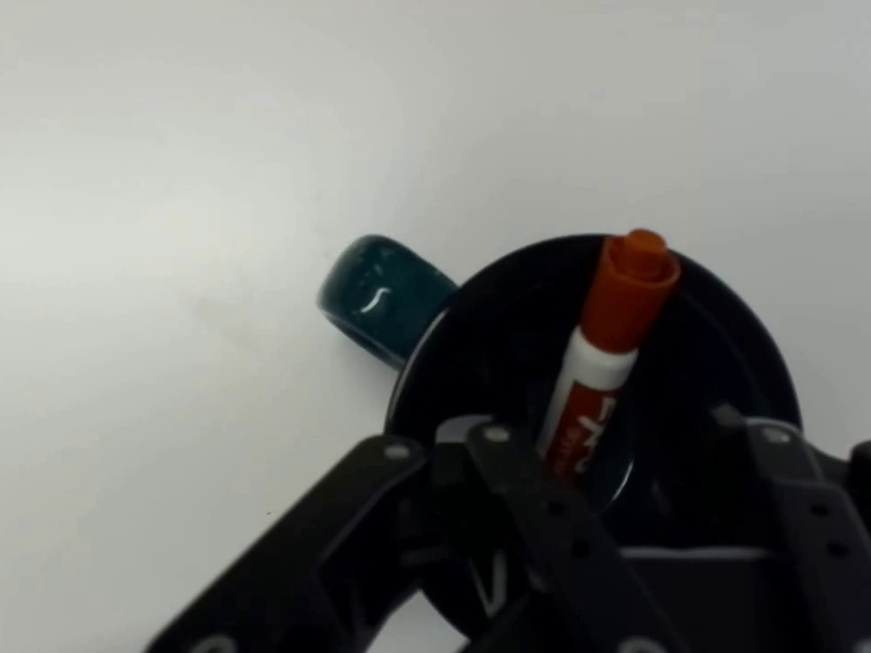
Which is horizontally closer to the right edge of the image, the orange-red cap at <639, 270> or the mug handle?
The orange-red cap.
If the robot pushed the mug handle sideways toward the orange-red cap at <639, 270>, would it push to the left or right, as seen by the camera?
Right.
